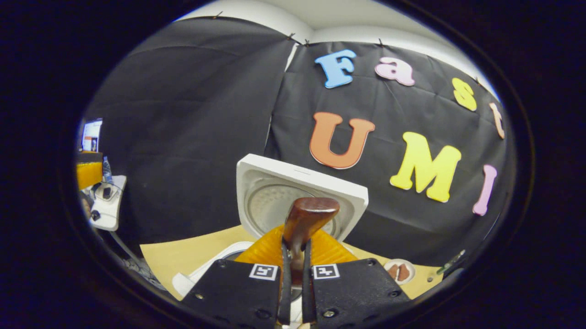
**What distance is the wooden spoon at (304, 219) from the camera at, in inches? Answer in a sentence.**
The wooden spoon at (304, 219) has a depth from the camera of 3.2 inches.

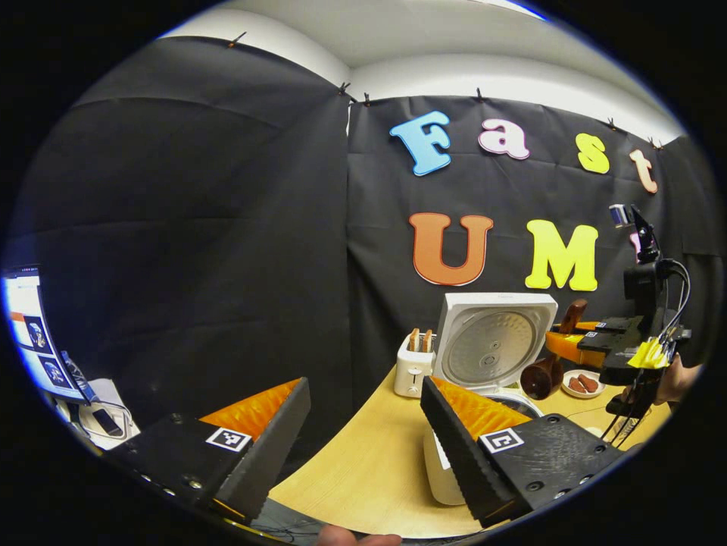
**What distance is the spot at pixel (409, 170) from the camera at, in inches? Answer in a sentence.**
The spot at pixel (409, 170) has a depth from the camera of 33.8 inches.

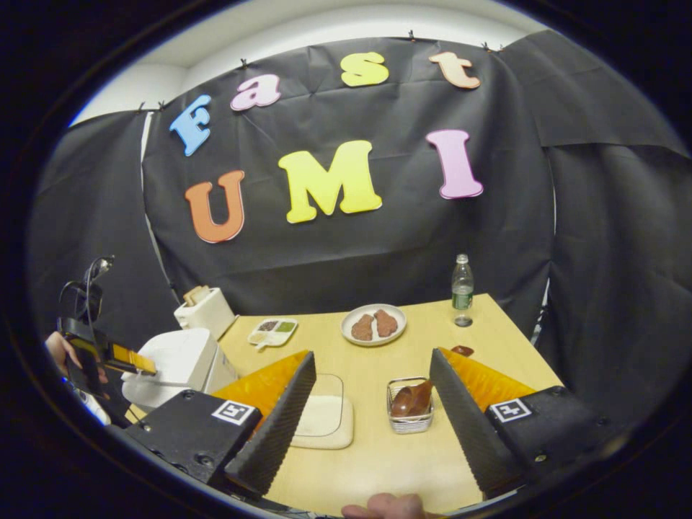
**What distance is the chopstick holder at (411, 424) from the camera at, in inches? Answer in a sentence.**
The chopstick holder at (411, 424) has a depth from the camera of 10.7 inches.

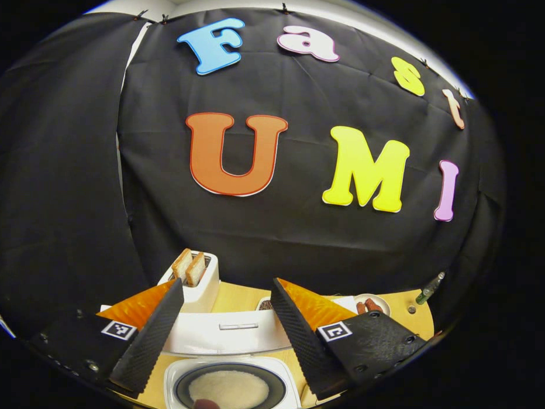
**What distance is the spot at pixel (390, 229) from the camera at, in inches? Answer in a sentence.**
The spot at pixel (390, 229) has a depth from the camera of 24.5 inches.

